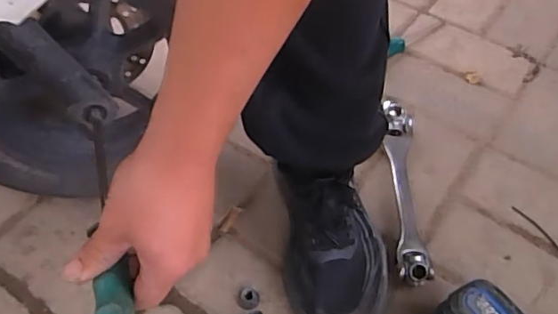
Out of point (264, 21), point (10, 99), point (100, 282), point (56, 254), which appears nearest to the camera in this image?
point (264, 21)

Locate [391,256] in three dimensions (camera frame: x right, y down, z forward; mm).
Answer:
(124, 111, 590)

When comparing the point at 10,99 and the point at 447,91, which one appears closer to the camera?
the point at 10,99

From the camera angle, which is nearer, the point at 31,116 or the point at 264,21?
the point at 264,21

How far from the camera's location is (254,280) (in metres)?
0.589

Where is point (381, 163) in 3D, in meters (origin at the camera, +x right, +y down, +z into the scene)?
(0.127, 0.008, 0.660)

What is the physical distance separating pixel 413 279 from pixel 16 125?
0.443 m

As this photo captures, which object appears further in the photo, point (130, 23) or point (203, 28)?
point (130, 23)

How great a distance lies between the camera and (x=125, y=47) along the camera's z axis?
539mm

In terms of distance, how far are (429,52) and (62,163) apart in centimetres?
52.8

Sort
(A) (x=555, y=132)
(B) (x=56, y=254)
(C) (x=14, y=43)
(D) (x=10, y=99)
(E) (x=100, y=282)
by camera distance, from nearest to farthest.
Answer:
(E) (x=100, y=282)
(C) (x=14, y=43)
(D) (x=10, y=99)
(B) (x=56, y=254)
(A) (x=555, y=132)

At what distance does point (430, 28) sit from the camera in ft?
2.719

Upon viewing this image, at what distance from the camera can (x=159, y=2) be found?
1.672 ft

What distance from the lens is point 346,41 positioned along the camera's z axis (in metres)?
0.478

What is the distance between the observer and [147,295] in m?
0.345

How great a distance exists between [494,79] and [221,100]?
0.593 m

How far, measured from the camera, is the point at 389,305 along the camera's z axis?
22.09 inches

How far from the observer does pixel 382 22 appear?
1.557 feet

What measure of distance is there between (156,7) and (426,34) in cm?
46.6

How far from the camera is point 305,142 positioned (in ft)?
1.662

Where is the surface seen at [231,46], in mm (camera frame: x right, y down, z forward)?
(-23, -55, 266)

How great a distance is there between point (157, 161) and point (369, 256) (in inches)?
12.17

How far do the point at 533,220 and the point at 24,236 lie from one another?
591mm
